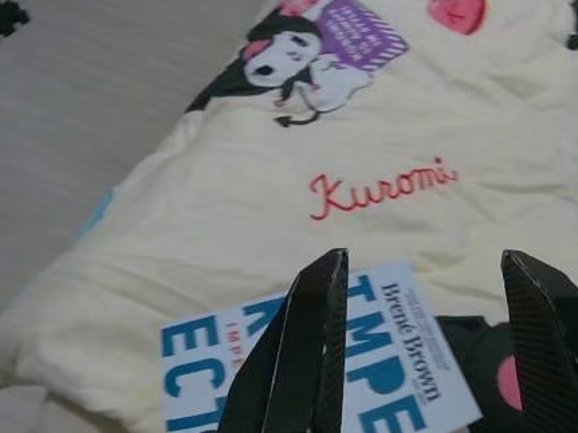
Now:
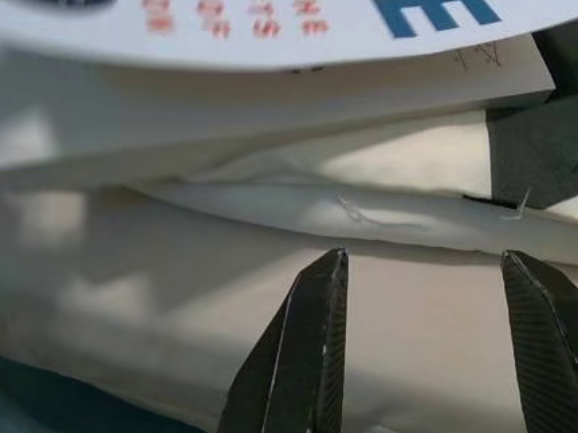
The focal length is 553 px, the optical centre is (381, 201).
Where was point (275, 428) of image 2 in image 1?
on the gripper
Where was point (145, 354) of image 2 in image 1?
out of view
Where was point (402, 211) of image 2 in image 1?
out of view
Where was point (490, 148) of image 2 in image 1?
out of view
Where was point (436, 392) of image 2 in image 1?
out of view
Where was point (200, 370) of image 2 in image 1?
out of view
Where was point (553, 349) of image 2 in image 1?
on the gripper
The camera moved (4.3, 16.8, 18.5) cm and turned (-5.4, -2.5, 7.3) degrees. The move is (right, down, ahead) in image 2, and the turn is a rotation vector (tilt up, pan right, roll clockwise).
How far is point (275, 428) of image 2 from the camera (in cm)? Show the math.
In image 1: it moves with the camera, so can't triangulate
Estimated depth: about 6.7 cm
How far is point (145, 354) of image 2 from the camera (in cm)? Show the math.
In image 1: out of view, so can't triangulate
Estimated depth: about 19.8 cm
